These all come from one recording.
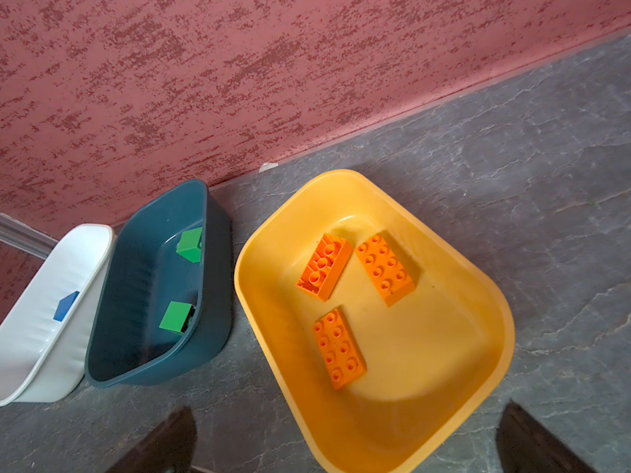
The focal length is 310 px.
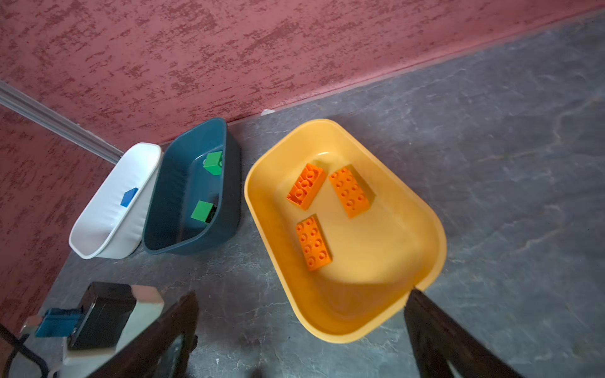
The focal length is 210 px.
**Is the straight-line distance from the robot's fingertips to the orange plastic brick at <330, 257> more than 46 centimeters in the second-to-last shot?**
No.

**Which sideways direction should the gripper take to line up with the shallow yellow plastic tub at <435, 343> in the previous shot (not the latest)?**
right

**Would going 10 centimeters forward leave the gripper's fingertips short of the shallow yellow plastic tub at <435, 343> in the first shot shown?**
Yes.

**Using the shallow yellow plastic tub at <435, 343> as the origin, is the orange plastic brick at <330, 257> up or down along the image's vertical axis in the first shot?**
up

